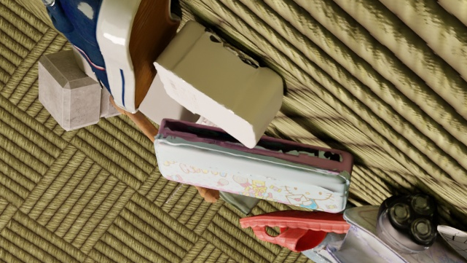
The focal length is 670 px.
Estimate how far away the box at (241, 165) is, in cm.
71.9
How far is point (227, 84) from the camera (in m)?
0.568
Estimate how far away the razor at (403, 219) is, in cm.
65.7
